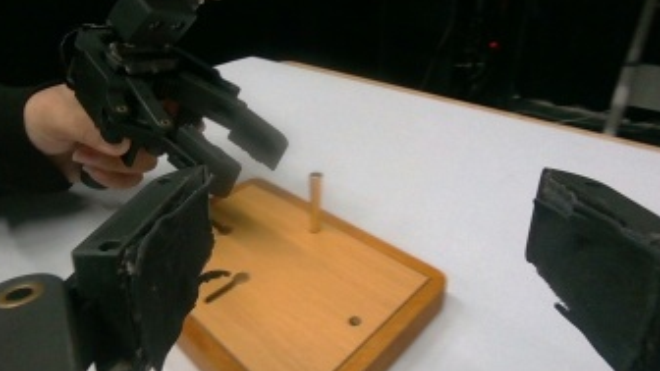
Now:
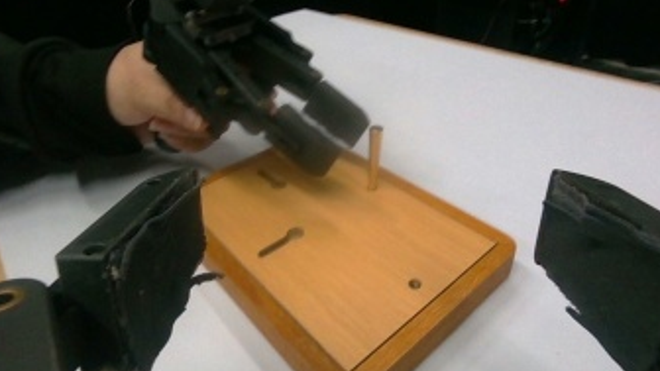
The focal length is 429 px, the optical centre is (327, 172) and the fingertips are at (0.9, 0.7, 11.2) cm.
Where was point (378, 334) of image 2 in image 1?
out of view
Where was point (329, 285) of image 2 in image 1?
[273, 327]
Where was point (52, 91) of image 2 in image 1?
out of view
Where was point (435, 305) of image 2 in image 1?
[373, 340]
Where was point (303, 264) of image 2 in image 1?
[248, 307]
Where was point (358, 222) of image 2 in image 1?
[301, 264]
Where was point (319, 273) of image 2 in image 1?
[263, 316]
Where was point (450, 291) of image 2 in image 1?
[388, 326]
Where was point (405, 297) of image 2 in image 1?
[345, 334]
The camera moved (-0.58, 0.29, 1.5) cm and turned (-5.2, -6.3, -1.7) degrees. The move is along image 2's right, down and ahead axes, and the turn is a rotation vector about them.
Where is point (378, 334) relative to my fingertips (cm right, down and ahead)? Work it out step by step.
In image 1: out of view, so can't triangulate
Depth ≈ 17.5 cm
Right of the camera = (x - centre x) · depth / focal length = (378 - 327) · 17.5 / 429 = 2.1 cm
Down from the camera = (y - centre y) · depth / focal length = (334 - 172) · 17.5 / 429 = 6.6 cm
Offset = (right, down, depth) - fingertips = (2.1, 6.6, 17.5) - (0.9, 0.7, 11.2) = (1.2, 5.9, 6.3) cm
Between the fingers? no
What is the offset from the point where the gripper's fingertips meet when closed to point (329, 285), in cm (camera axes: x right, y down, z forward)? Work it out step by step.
In image 1: (273, 327)
Lens distortion: small
Corrected for the turn = (273, 327) rotated by (5.2, 6.3, 1.7) degrees = (317, 282)
Disparity in x = 317 - 329 = -12 px
Pixels from centre = 317 - 327 = -10 px
Depth = (focal length · move right - pixels from centre · move ahead) / disparity = (429 · (-0.58) - (-10) · 1.5) / (-12) = (-248.82 - (-15)) / (-12) = -233.82 / (-12) = 19.5 cm
Right of the camera = (x - centre x) · depth / focal length = (329 - 327) · 19.5 / 429 = 0.1 cm
Down from the camera = (y - centre y) · depth / focal length = (285 - 172) · 19.5 / 429 = 5.1 cm
Offset = (right, down, depth) - fingertips = (0.1, 5.1, 19.5) - (0.9, 0.7, 11.2) = (-0.8, 4.4, 8.3) cm
Between the fingers? no
